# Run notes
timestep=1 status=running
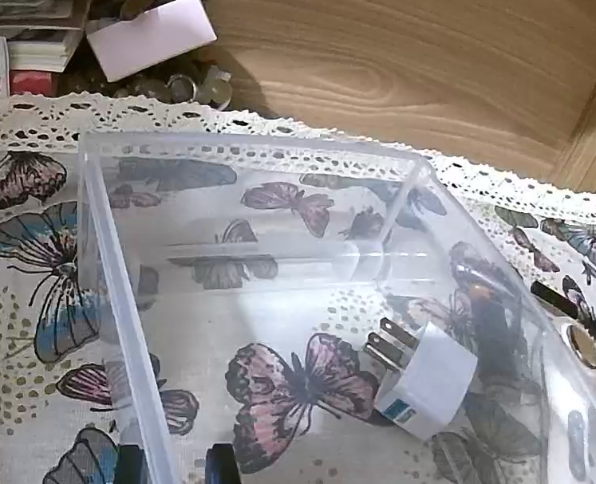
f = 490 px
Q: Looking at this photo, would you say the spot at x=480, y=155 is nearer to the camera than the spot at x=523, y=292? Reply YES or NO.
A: NO
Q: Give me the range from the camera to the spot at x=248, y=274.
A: 23.8 cm
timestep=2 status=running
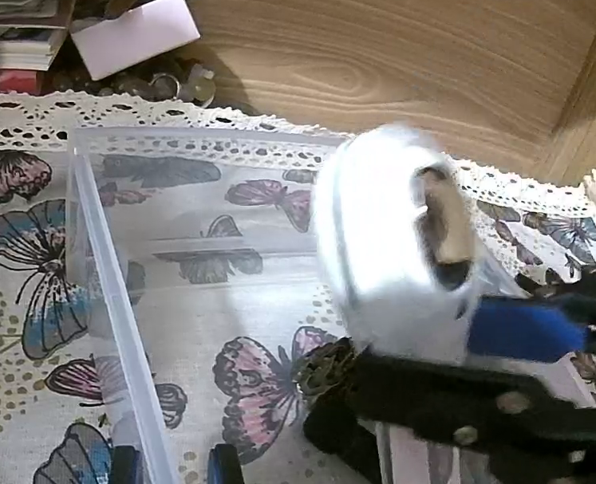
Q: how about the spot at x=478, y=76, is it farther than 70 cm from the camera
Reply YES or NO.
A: NO
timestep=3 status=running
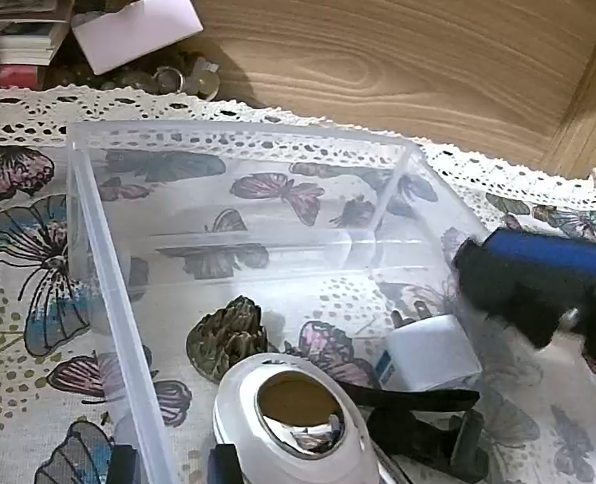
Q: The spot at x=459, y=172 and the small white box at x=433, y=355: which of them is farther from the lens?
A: The spot at x=459, y=172
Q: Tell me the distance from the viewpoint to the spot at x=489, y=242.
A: 15.5 cm
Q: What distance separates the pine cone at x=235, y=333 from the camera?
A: 18.2 cm
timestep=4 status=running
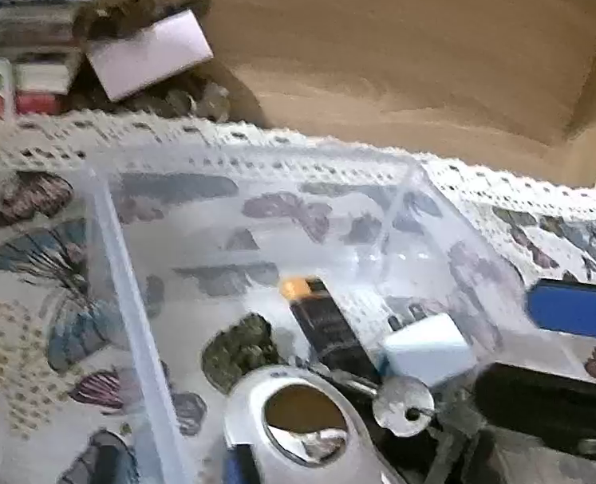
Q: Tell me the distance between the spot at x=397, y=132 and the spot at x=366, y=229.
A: 22.9 cm
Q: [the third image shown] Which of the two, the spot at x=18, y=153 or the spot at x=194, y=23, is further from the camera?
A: The spot at x=194, y=23
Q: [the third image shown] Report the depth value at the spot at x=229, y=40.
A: 36.0 cm
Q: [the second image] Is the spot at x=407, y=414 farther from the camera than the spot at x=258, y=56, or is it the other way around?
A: The spot at x=258, y=56
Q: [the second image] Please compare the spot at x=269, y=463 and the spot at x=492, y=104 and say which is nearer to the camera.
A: The spot at x=269, y=463
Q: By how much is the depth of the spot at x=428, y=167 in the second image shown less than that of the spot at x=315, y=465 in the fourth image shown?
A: 2.2 cm
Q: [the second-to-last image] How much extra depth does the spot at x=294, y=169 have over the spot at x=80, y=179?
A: 6.8 cm
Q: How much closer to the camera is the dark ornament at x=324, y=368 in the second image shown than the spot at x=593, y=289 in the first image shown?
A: 17.7 cm
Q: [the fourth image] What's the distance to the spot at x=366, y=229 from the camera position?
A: 26.2 cm
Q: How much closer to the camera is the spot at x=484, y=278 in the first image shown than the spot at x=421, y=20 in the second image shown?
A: 19.8 cm
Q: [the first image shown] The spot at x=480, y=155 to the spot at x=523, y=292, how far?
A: 35.2 cm
